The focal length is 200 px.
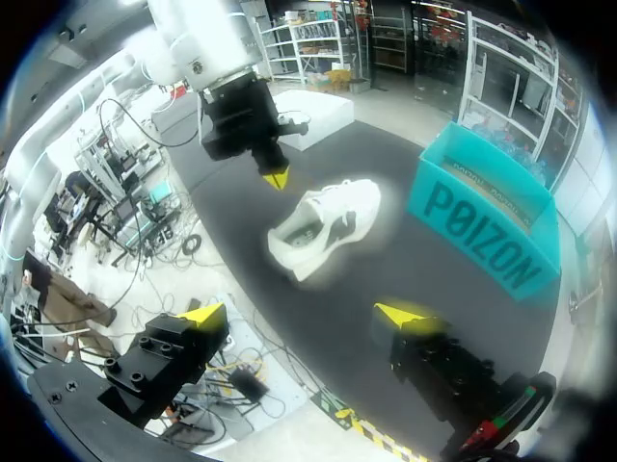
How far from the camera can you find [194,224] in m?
1.63

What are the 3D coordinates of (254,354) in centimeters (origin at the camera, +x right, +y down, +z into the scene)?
(-24.4, 62.3, 89.1)

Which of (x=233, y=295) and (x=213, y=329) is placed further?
(x=233, y=295)

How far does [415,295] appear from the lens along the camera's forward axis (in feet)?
1.11

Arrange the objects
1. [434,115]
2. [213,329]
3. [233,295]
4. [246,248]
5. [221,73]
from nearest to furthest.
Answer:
[213,329], [221,73], [246,248], [233,295], [434,115]

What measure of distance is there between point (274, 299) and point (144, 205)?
200.6 cm

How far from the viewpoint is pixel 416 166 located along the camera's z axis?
52.8 centimetres

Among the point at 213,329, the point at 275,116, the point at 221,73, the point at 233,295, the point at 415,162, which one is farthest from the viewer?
the point at 233,295

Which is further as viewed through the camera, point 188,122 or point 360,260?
point 188,122

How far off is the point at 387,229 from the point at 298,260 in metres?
0.22

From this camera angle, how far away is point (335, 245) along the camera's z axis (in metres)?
0.38

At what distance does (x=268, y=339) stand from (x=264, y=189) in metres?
0.80

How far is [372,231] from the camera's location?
17.10 inches

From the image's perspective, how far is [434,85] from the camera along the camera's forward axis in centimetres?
213.2

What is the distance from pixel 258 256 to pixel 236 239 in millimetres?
84

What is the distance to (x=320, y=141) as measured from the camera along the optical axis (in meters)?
0.67

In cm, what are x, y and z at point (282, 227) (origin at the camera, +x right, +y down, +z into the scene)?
(-3.5, -1.1, 38.4)

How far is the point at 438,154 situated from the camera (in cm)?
42.9

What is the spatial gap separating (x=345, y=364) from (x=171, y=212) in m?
1.98

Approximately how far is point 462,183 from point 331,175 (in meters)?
0.35

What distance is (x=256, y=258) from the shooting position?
44.8 cm

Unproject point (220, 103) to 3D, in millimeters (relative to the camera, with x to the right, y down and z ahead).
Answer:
(-98, -156, 194)

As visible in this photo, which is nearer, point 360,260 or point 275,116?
point 275,116
